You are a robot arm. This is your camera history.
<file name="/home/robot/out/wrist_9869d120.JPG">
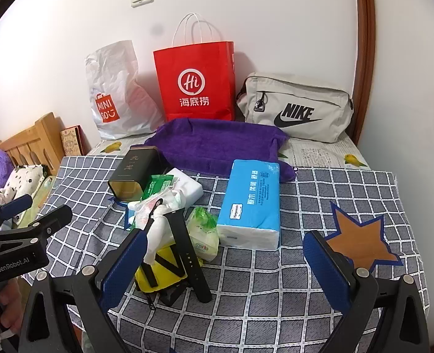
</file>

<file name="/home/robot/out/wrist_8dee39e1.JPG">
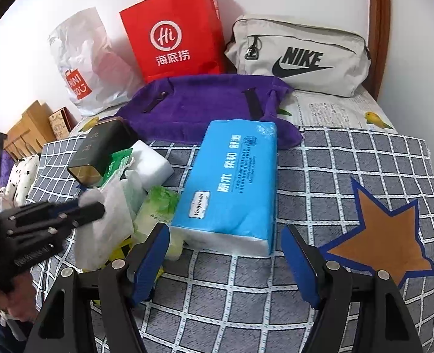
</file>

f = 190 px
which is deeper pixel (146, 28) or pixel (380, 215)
pixel (146, 28)

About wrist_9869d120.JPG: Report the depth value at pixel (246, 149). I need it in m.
0.488

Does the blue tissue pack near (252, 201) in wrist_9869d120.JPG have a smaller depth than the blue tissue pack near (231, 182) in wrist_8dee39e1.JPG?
no

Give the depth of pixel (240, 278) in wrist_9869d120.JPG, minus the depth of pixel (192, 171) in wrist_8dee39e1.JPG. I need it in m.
0.041

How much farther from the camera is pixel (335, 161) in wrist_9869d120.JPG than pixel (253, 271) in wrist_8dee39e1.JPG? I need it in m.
0.254

